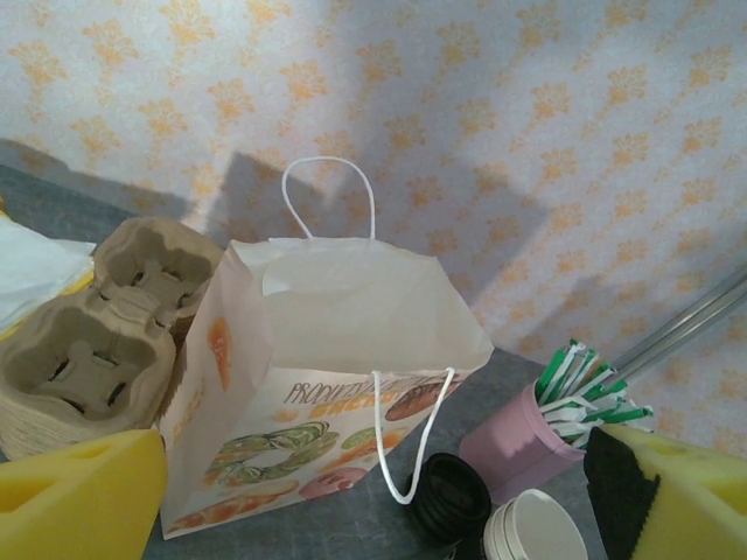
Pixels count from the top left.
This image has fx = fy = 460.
Give the distance from the end effector fingertips to the cardboard cup carrier near (86, 364). Approximately 357 mm.
How far must you still advance to be level with the printed paper bag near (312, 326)? Approximately 317 mm.
How should I move, left or right, to get my gripper in line with the printed paper bag? Left.
